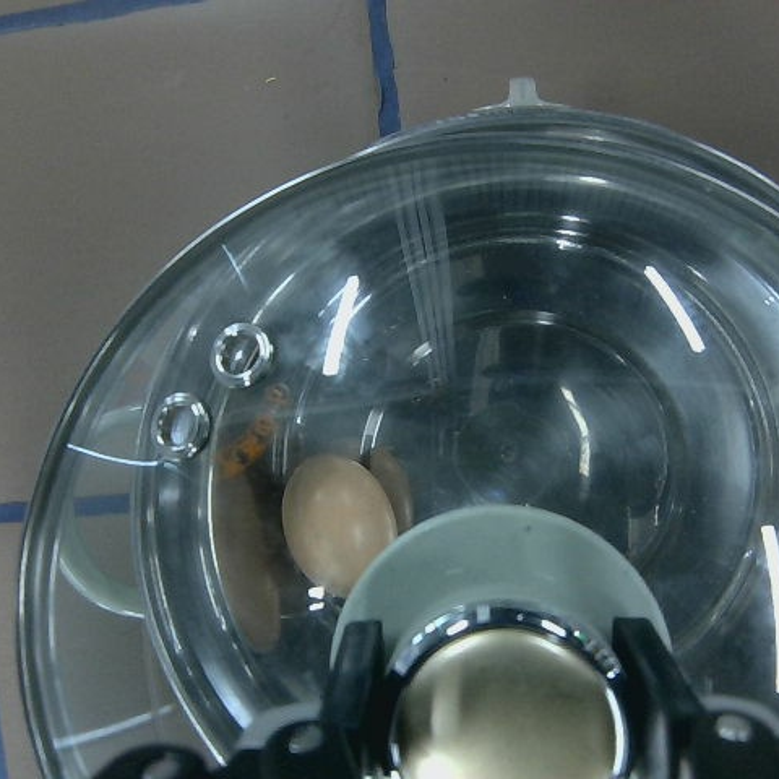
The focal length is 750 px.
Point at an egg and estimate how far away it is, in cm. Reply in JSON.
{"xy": [336, 512], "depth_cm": 25.3}
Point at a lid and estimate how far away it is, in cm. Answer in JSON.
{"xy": [348, 307], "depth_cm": 23.1}
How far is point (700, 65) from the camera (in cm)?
33.4
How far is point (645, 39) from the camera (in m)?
0.336
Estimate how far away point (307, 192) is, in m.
0.198
